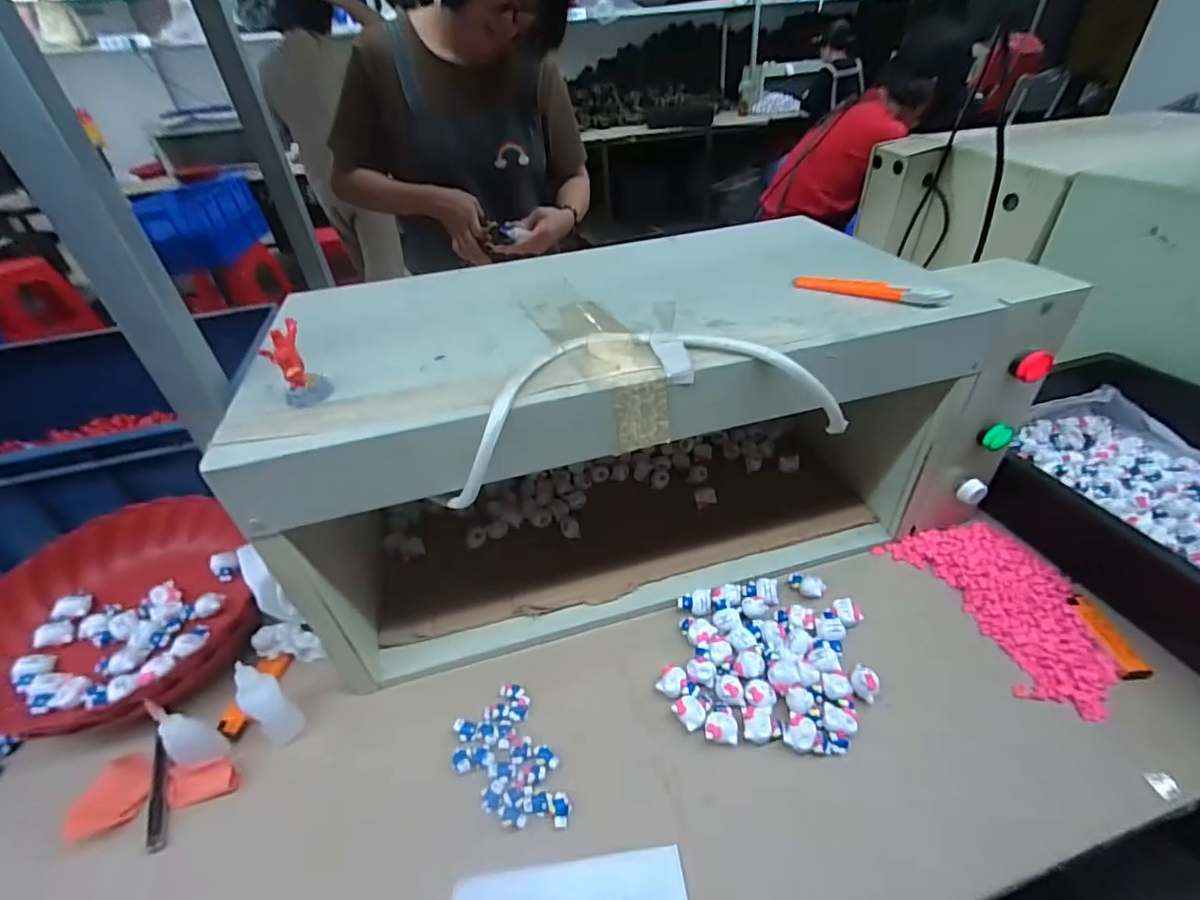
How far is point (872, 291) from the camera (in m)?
0.437
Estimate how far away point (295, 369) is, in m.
0.351
